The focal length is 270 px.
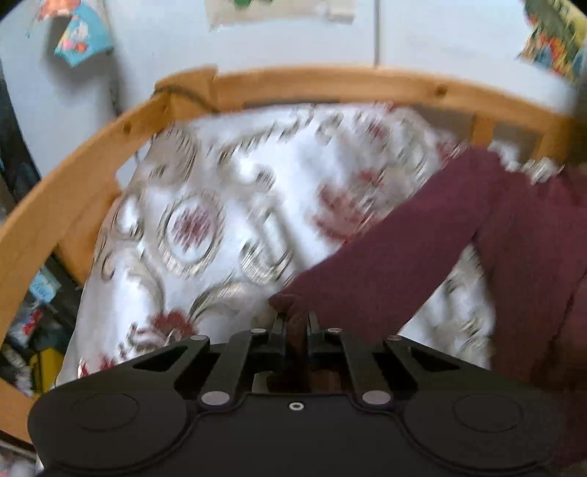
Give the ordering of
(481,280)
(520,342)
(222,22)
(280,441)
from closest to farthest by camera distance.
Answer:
(280,441) → (520,342) → (481,280) → (222,22)

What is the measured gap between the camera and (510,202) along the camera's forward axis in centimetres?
33.5

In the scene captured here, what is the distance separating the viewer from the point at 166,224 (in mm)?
235

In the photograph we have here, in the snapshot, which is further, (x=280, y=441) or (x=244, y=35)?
(x=244, y=35)

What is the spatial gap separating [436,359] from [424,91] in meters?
0.46

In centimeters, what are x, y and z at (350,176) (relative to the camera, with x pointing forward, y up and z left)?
(31.4, 9.2, -6.5)

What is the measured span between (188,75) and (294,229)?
13.57 inches

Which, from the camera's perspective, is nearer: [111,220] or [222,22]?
[111,220]

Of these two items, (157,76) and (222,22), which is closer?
(222,22)

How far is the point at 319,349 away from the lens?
0.10 meters

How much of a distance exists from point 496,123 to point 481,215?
0.23 meters

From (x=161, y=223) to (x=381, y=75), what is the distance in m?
0.39

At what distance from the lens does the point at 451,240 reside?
1.005ft

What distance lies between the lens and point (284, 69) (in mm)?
371

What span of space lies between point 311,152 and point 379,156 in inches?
4.43

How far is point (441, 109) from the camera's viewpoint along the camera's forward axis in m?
0.40

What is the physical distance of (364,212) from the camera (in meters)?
0.30

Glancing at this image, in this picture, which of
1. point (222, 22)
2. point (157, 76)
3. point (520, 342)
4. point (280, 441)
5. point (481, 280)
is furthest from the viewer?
point (157, 76)

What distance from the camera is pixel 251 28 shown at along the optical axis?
360 millimetres

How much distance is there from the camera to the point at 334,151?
0.32m

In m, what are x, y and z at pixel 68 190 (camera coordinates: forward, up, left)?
(0.200, 0.063, 0.230)

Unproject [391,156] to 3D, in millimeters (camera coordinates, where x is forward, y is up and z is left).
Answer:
(365, 141, -137)

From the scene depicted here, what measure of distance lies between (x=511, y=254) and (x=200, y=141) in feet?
1.40
